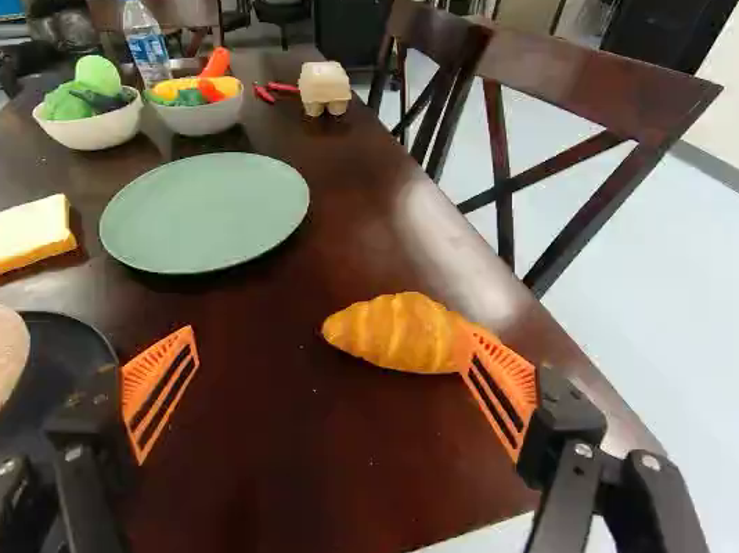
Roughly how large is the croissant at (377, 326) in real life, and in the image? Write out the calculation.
True size ~ 10.3 cm
Opposite edges: (325, 319), (455, 338)
Apparent size = sqrt((455 - 325)**2 + (338 - 319)**2) = 131 px
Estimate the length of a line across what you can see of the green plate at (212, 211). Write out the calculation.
True size ~ 25.0 cm
Opposite edges: (100, 230), (308, 196)
Apparent size = sqrt((308 - 100)**2 + (230 - 196)**2) = 211 px
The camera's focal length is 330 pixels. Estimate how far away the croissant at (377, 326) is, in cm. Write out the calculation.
Depth = focal length * true size / apparent size = 330 * 10.3 / 131 = 25.9 cm
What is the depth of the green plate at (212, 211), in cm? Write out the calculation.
Depth = focal length * true size / apparent size = 330 * 25.0 / 211 = 39.1 cm
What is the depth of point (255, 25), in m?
3.351
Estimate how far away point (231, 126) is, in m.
0.609
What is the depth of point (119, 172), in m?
0.513
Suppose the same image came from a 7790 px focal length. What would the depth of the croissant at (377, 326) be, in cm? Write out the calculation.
Depth = focal length * true size / apparent size = 7790 * 10.3 / 131 = 612.5 cm
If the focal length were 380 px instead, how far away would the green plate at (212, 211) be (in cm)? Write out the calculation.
Depth = focal length * true size / apparent size = 380 * 25.0 / 211 = 45.0 cm
